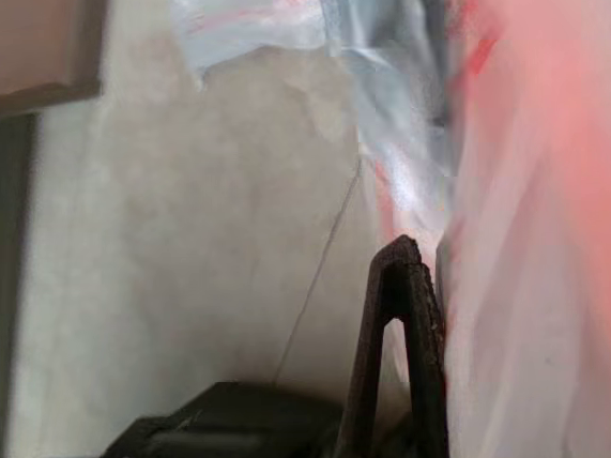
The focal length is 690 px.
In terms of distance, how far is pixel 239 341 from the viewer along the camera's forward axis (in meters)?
0.780

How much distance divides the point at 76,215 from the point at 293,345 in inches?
12.10

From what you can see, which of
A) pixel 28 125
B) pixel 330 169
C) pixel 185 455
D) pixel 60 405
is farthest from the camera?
pixel 60 405

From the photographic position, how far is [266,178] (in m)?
0.696

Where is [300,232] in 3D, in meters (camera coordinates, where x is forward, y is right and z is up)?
(0.697, -0.005, -0.005)

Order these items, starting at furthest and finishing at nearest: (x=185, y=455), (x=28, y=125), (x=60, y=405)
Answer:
(x=60, y=405) > (x=28, y=125) > (x=185, y=455)

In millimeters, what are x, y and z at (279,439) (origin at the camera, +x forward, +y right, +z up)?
(514, -20, -160)

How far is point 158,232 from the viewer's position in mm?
789

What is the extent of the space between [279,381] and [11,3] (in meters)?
0.446

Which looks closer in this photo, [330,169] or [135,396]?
[330,169]

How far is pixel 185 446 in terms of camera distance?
20.79 inches

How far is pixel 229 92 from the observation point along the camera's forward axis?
68.5 cm

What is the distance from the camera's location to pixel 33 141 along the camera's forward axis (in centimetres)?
82.7

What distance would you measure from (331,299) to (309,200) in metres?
0.104

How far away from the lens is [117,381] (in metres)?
0.902

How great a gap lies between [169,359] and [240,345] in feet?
0.373

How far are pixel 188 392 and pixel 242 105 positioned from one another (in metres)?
0.365

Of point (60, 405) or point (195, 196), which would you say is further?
point (60, 405)

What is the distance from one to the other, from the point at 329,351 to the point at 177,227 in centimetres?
21.7

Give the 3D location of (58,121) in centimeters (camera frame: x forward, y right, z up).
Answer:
(80.3, -27.2, 11.7)

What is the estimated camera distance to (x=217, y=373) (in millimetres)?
810

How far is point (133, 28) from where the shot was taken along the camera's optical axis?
713mm

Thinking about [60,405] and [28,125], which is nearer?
[28,125]
